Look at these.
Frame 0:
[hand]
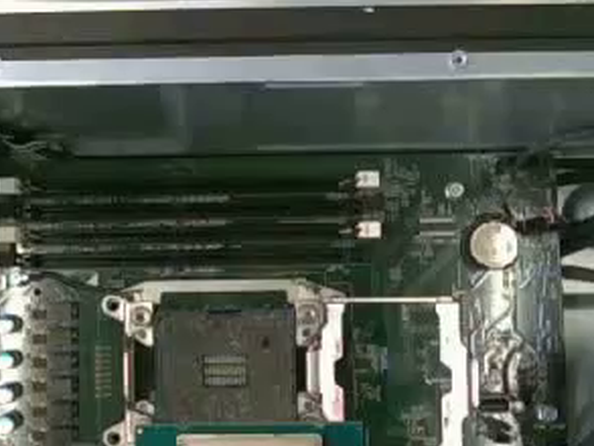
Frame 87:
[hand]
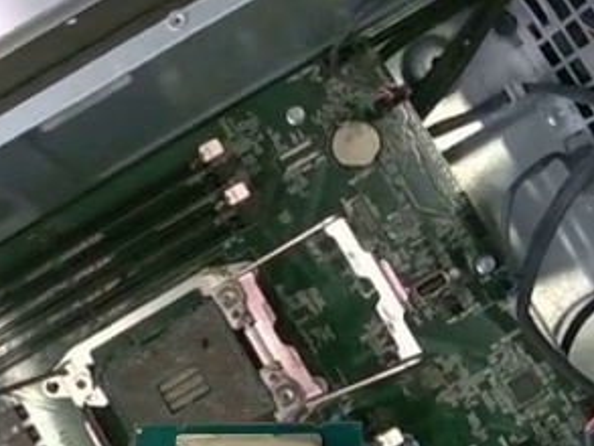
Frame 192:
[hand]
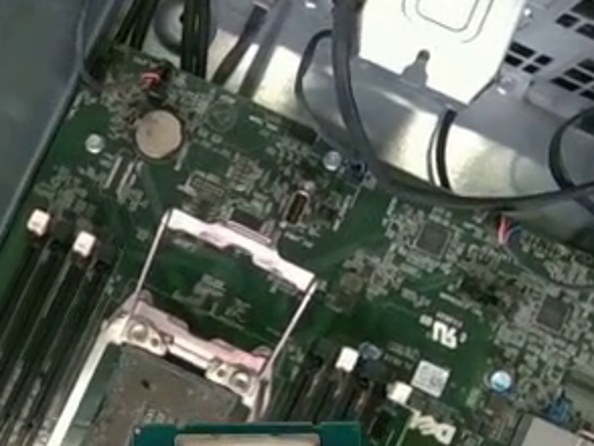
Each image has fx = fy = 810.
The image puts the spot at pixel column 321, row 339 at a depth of 32 centimeters.
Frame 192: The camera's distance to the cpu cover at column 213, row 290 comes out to 33 centimeters.
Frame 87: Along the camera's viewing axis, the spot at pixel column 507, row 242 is 36 centimeters out.
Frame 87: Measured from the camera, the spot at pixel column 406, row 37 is 37 centimeters away.
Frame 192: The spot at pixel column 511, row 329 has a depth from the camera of 35 centimeters.
